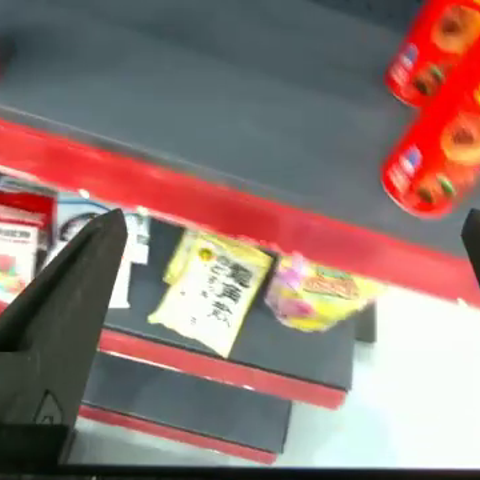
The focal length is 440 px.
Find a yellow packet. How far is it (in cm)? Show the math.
Location: (208, 299)
Edges: (172, 271), (249, 307)
Span in the image = √((249 − 172)² + (307 − 271)²) = 85 px
Actual span ≈ 14.1 cm
Depth = focal length × actual span ÷ span in the image = 440 × 14.1 ÷ 85 = 73.0 cm
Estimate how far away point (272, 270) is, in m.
0.79
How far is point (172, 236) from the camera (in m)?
0.78
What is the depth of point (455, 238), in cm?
35.0
